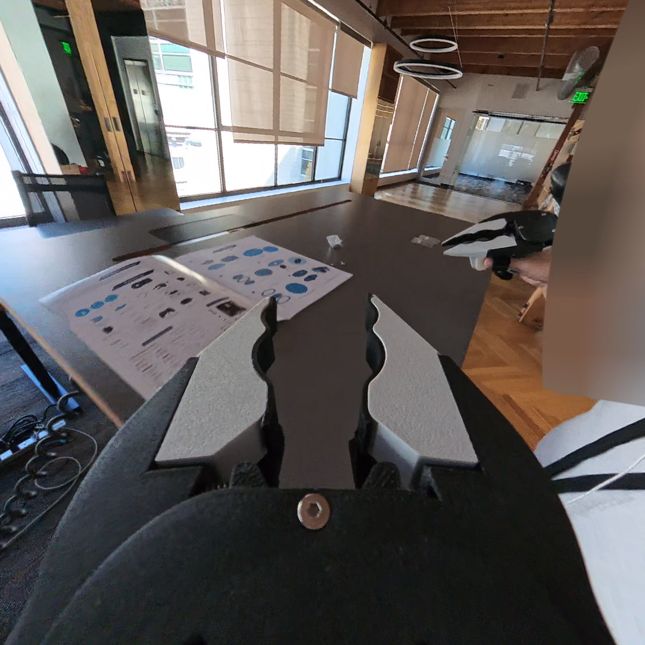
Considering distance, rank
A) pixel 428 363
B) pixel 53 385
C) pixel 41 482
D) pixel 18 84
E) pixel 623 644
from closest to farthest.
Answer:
pixel 428 363 < pixel 623 644 < pixel 41 482 < pixel 53 385 < pixel 18 84

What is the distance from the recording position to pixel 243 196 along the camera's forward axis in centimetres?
434.1

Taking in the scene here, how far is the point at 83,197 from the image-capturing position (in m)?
1.757

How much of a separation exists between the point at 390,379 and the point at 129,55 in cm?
348.9

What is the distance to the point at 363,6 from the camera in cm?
399.3

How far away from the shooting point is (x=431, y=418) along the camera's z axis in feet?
0.235

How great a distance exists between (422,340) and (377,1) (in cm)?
748.4

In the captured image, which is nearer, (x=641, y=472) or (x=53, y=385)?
(x=641, y=472)

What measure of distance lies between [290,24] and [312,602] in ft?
18.628

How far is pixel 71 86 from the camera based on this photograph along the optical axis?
6.758ft

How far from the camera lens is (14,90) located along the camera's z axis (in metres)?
1.967

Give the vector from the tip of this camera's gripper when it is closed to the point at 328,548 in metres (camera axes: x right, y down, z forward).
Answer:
(0.002, 0.052, -0.107)

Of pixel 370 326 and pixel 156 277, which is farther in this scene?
pixel 156 277

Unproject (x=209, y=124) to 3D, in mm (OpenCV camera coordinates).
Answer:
(-1522, -2661, 3643)

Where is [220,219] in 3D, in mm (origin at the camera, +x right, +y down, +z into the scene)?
(-278, -282, 740)

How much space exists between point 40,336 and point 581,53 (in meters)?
7.932

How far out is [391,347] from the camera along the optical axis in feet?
0.316

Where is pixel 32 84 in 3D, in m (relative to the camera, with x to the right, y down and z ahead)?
(-2.017, -1.659, 1.884)

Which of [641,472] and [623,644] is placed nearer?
[623,644]

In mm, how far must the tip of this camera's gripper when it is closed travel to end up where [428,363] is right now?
78

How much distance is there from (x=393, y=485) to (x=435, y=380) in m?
0.036

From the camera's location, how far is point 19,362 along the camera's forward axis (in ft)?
5.548

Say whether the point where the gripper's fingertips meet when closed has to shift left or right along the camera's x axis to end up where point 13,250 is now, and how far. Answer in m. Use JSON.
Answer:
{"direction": "left", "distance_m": 0.544}

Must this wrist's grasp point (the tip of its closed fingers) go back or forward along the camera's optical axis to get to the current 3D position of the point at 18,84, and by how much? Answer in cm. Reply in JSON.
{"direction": "forward", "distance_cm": 175.2}

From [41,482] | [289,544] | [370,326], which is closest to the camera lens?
[289,544]

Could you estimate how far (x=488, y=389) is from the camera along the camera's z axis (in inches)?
77.66

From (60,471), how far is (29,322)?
1.403 metres
